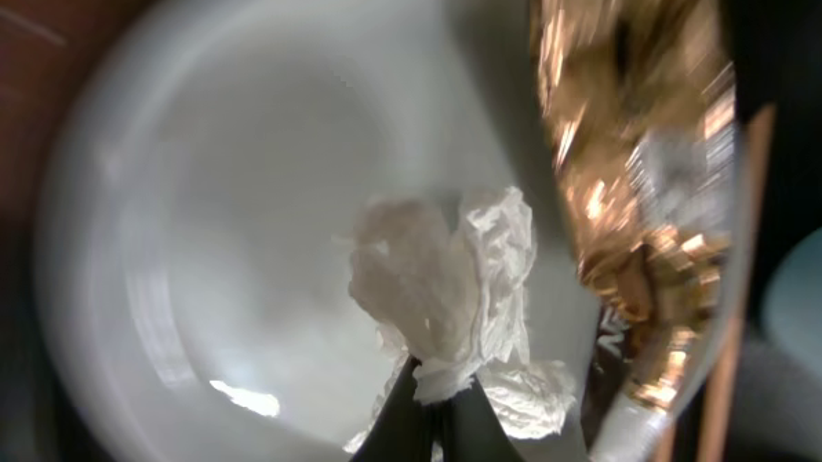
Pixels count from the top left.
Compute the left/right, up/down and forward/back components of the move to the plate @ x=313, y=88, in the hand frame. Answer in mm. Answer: 31 mm left, 51 mm up and 43 mm forward in the hand's frame.
